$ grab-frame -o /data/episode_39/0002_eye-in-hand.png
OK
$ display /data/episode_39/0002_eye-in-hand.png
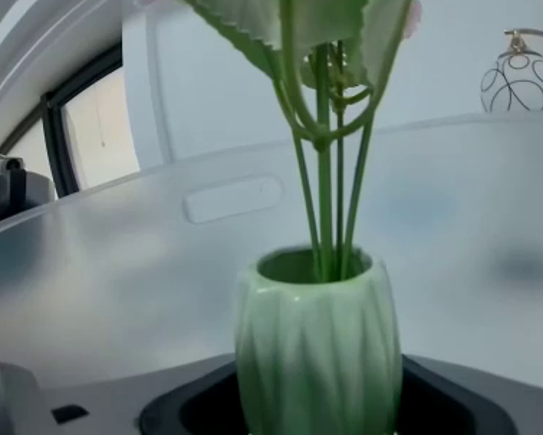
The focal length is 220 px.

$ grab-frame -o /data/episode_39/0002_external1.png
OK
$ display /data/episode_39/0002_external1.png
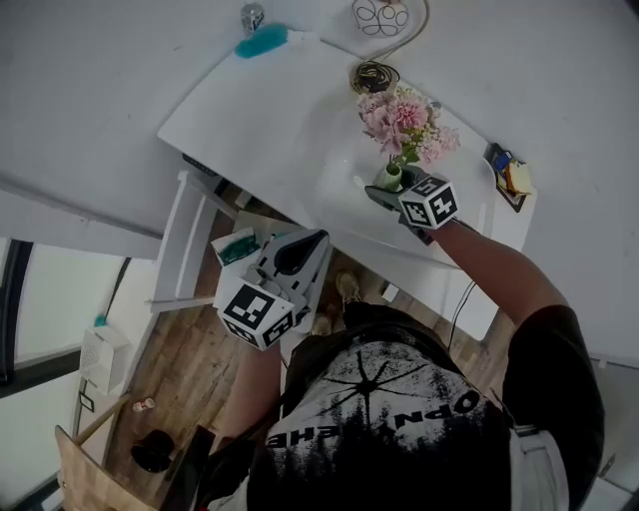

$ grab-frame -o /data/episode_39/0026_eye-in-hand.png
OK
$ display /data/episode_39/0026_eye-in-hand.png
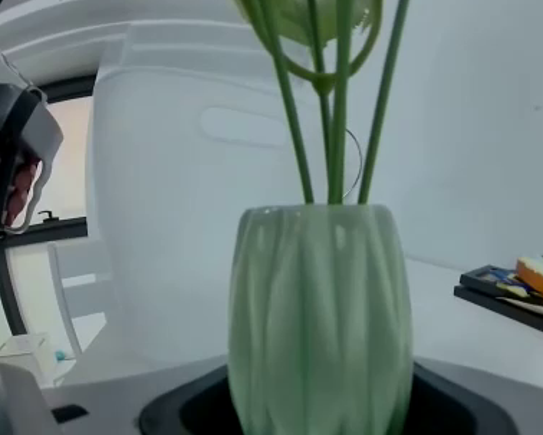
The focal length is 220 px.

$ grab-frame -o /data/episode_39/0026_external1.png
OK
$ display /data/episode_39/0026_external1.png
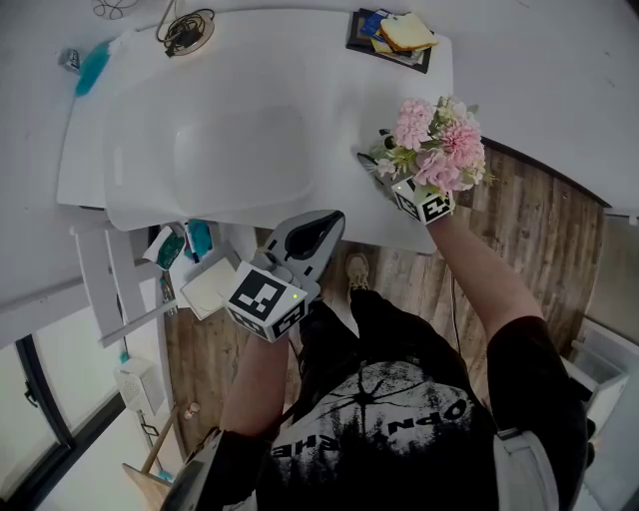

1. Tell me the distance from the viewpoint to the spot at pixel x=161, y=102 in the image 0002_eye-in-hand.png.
730 millimetres
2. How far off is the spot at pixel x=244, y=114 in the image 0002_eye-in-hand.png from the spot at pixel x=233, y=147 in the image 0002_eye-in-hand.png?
113 millimetres
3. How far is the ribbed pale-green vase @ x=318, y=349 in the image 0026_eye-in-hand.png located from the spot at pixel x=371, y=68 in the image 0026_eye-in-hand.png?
800 millimetres
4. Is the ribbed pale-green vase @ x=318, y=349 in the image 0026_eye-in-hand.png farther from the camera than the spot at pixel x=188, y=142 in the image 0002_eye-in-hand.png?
no
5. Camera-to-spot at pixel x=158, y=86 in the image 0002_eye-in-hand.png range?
715 millimetres
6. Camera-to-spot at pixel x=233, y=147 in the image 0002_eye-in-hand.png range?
740 millimetres
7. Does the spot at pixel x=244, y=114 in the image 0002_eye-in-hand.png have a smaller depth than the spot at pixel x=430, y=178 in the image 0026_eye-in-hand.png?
no
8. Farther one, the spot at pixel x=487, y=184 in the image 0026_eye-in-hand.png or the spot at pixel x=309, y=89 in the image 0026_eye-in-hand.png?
the spot at pixel x=309, y=89 in the image 0026_eye-in-hand.png
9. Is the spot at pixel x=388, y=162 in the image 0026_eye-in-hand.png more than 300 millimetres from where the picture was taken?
yes
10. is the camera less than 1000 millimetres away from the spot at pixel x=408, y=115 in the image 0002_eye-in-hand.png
yes
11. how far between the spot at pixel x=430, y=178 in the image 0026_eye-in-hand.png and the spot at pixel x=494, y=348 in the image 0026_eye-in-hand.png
406 millimetres
